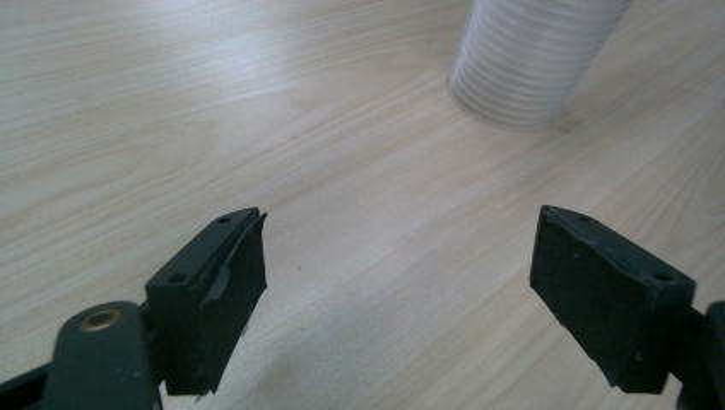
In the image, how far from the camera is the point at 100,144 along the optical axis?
17.0 centimetres

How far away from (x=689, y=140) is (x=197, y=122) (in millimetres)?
289

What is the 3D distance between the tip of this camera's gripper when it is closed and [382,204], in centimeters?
5.8

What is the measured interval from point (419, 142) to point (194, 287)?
15.3 cm

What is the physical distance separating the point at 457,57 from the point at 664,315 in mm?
178

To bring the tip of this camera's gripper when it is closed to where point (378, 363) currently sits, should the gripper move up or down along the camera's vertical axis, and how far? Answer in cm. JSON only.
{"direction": "down", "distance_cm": 4.9}

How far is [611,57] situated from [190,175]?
11.90 inches

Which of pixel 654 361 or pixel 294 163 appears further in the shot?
pixel 294 163

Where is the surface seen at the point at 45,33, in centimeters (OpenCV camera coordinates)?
(-18.2, -9.9, 21.2)

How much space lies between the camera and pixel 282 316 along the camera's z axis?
135mm

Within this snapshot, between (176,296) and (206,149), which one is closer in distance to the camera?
(176,296)

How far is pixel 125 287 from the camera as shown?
13.4 cm

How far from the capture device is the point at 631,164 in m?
0.207

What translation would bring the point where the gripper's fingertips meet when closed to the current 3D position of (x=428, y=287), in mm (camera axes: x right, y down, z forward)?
(16, 27, 36)

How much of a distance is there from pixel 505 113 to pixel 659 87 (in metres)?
0.150

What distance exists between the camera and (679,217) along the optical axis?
18.8 centimetres

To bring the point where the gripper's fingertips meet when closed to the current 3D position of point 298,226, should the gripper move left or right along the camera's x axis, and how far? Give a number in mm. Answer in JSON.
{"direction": "left", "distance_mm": 37}

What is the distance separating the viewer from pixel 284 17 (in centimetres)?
25.2

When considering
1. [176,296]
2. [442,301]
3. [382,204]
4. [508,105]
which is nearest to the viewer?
[176,296]

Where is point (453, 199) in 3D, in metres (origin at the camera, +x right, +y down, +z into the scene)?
(0.044, -0.003, 0.177)

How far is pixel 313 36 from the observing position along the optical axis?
0.242 metres

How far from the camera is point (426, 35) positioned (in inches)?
10.28

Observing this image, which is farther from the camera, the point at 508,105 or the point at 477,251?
the point at 508,105

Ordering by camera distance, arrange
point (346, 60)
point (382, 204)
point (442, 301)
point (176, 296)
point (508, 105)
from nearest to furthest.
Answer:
point (176, 296)
point (442, 301)
point (382, 204)
point (508, 105)
point (346, 60)

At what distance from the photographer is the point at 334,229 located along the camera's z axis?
15.9cm

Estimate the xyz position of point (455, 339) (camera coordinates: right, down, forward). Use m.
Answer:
(0.035, 0.050, 0.138)

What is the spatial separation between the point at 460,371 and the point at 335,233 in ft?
0.234
